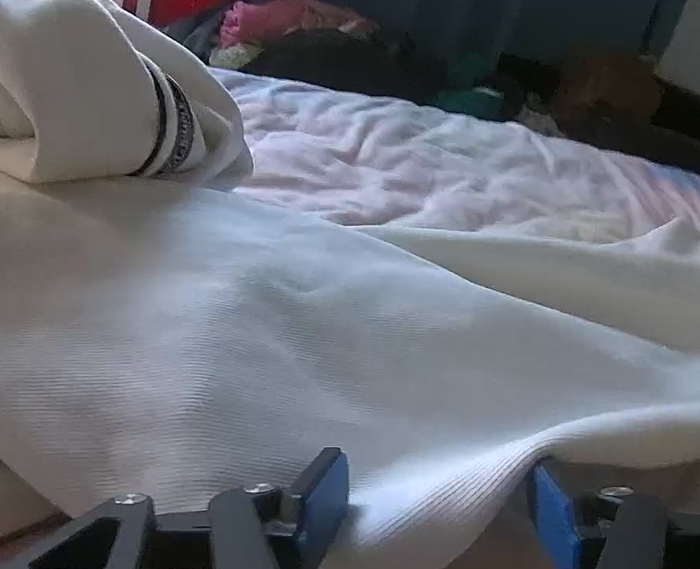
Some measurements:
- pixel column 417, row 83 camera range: 1.3 m
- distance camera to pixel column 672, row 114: 1.6 m
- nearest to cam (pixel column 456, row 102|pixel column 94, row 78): pixel column 94, row 78
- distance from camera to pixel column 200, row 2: 1.3 m
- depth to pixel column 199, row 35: 1.4 m
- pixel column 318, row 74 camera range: 1.2 m
